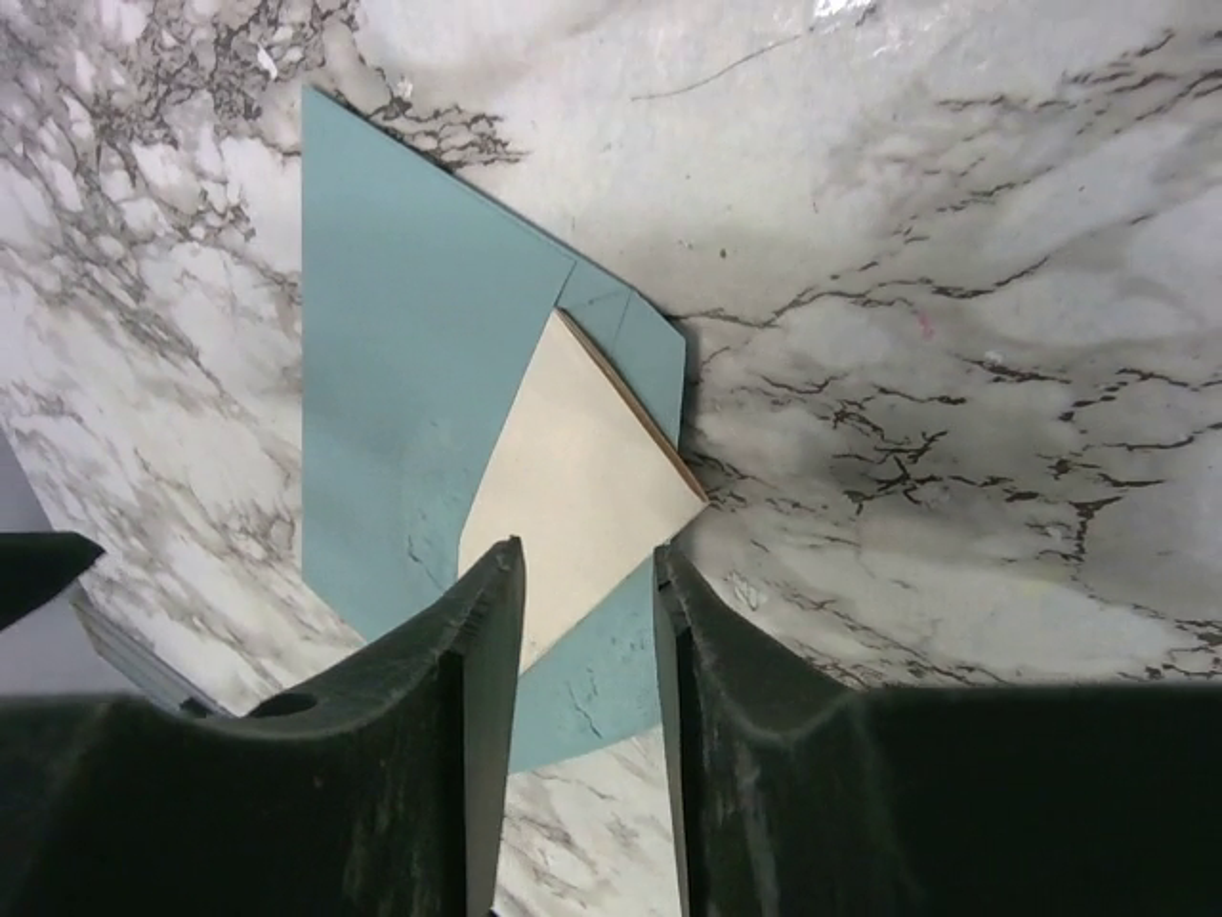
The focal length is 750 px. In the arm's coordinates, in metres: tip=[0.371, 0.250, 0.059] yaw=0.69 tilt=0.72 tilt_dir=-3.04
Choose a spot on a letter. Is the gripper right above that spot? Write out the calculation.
Letter: at (573, 459)
Spot straight below the gripper: (689, 482)
Gap right in the image ≈ -0.035 m
Gap up in the image ≈ -0.005 m (measured in the arm's xy plane; from this camera angle, the point appears above the landing spot)
Image right, in the arm's axes = (cos(yaw), sin(yaw)) = (cos(0.69), sin(0.69)) = (0.771, 0.637)
Image up, in the arm's axes = (-sin(yaw), cos(yaw)) = (-0.637, 0.771)
Move = gap right × image right + gap up × image up = -0.035 × (0.771, 0.637) + (-0.005) × (-0.637, 0.771) = (-0.024, -0.026) m
Target = tip + move = (0.371, 0.250) + (-0.024, -0.026) = (0.347, 0.224) m
Distance to move = √((-0.024)² + (-0.026)²) = 0.035 m
Lined up (within 0.02 m)? 0.035 ≥ 0.02, so no
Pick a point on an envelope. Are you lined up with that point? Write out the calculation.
Envelope: at (392, 363)
Spot straight below the gripper: (689, 482)
Gap right in the image ≈ -0.108 m
Gap up in the image ≈ 0.006 m
Image right, in the arm's axes = (cos(yaw), sin(yaw)) = (cos(0.69), sin(0.69)) = (0.771, 0.637)
Image up, in the arm's axes = (-sin(yaw), cos(yaw)) = (-0.637, 0.771)
Move = gap right × image right + gap up × image up = -0.108 × (0.771, 0.637) + 0.006 × (-0.637, 0.771) = (-0.087, -0.064) m
Target = tip + move = (0.371, 0.250) + (-0.087, -0.064) = (0.284, 0.186) m
Distance to move = √((-0.087)² + (-0.064)²) = 0.108 m
Lined up (within 0.02 m)? 0.108 ≥ 0.02, so no
